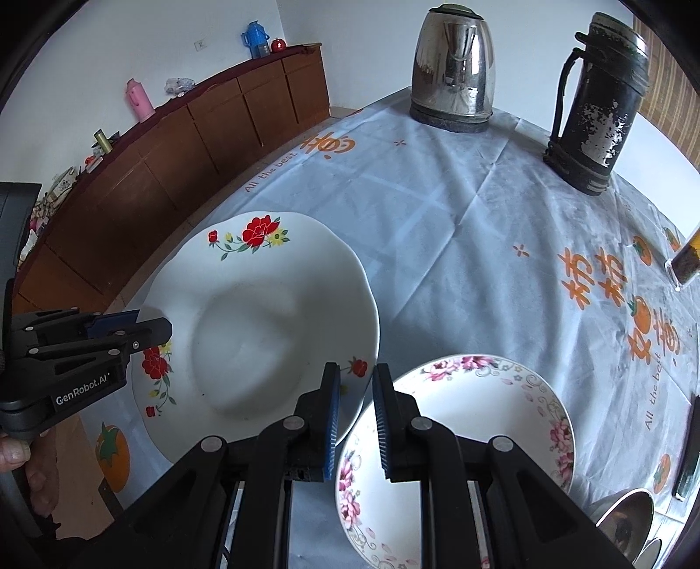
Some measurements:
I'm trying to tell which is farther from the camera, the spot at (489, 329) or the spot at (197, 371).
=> The spot at (489, 329) is the more distant one.
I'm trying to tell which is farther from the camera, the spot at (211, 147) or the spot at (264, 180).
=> The spot at (211, 147) is the more distant one.
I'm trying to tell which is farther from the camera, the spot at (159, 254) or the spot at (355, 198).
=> The spot at (159, 254) is the more distant one.
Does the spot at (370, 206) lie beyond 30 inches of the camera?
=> no
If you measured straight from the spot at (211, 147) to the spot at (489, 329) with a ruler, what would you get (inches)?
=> It's about 76.6 inches.
